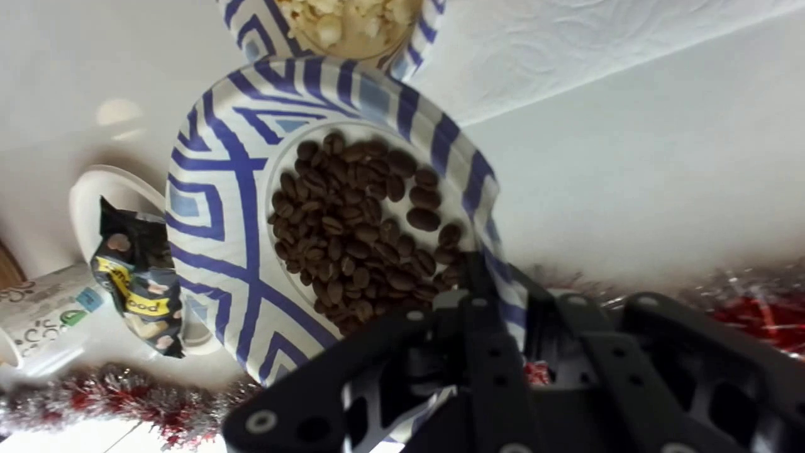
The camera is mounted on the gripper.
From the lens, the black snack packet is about 421 millimetres away.
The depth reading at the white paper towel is 249 millimetres.
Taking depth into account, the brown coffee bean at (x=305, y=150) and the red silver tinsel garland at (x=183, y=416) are 670 millimetres apart.
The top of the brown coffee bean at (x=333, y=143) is 113 millimetres above the table.
